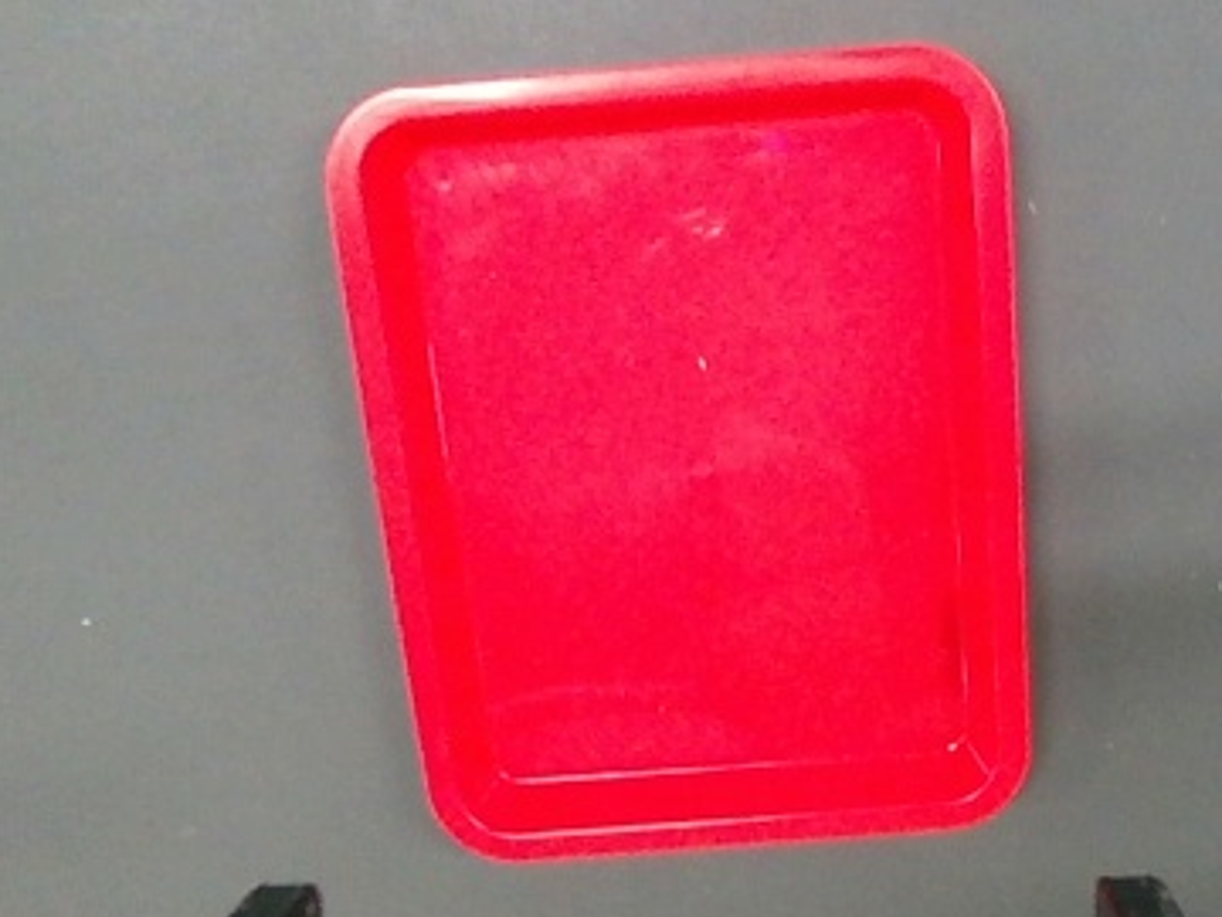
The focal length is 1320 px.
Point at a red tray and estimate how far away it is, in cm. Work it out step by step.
Location: (687, 310)
Endpoints: (659, 68), (723, 840)
Size in pixels = √((723 − 659)² + (840 − 68)²) = 775 px
Actual size ≈ 33.1 cm
Distance from the camera = focal length × actual size / size in pixels = 1320 × 33.1 / 775 = 56.4 cm
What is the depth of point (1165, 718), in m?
0.598
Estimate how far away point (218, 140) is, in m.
0.528
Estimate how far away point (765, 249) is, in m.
0.541
